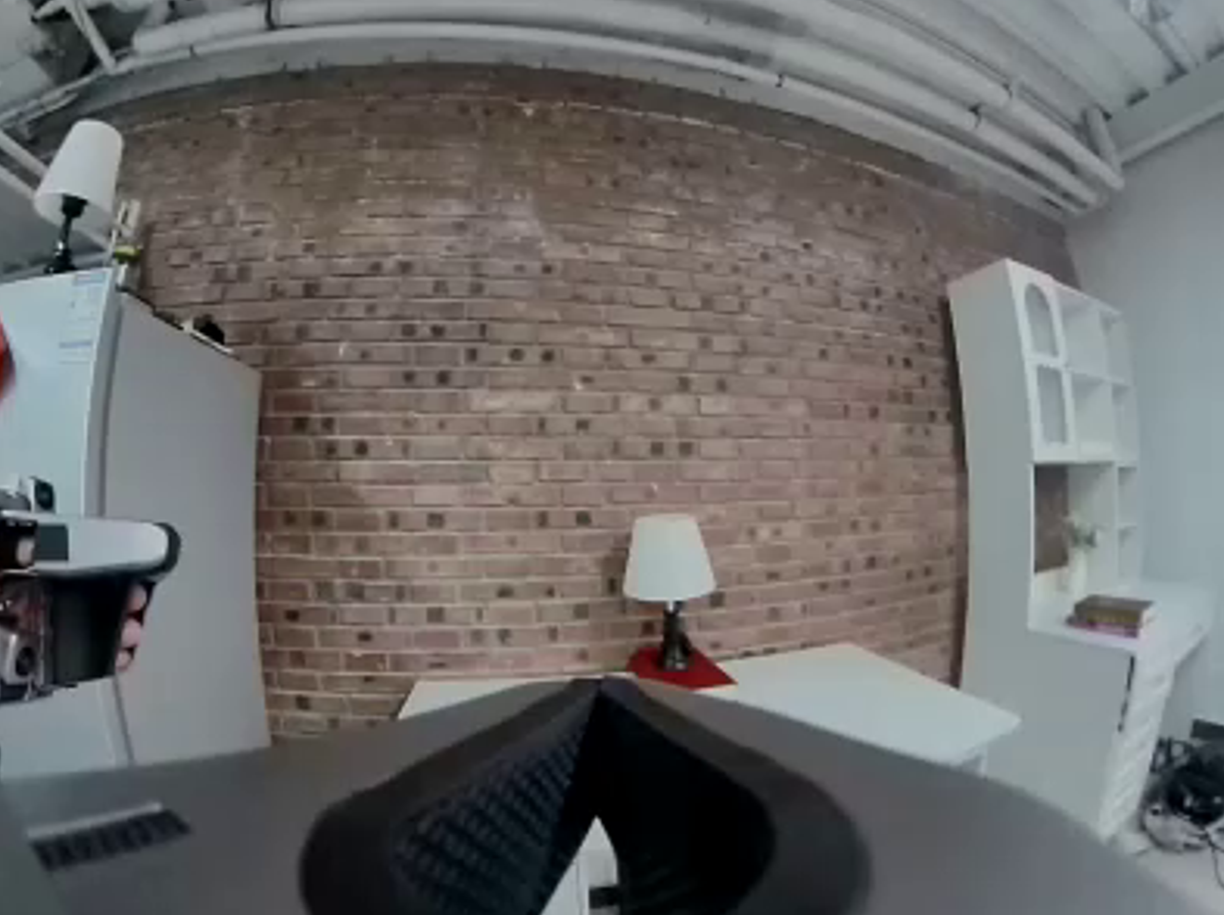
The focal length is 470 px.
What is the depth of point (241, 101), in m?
1.078
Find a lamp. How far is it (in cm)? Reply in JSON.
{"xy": [668, 567], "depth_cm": 101.9}
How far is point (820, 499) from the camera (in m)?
1.318
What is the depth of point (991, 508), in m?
1.262
